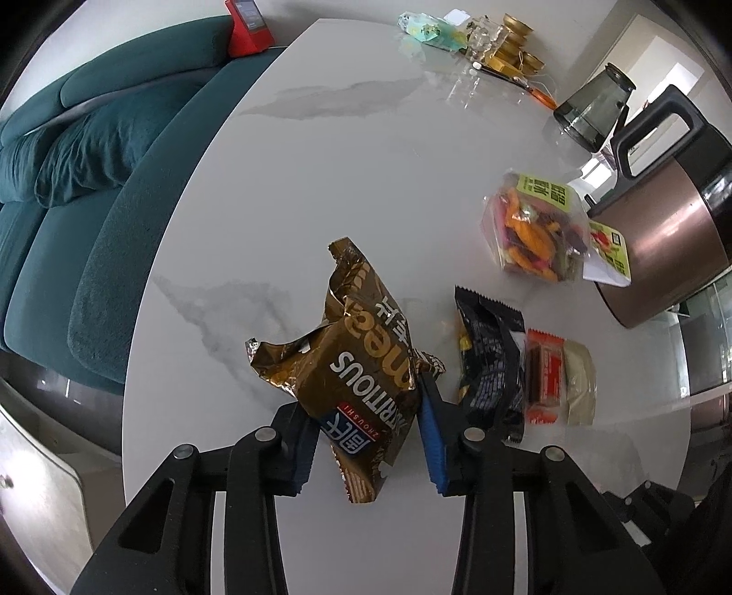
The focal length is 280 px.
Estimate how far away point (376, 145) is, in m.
0.206
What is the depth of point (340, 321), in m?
0.090
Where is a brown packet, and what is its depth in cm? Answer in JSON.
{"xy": [352, 372], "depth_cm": 8.8}
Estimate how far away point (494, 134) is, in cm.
27.9
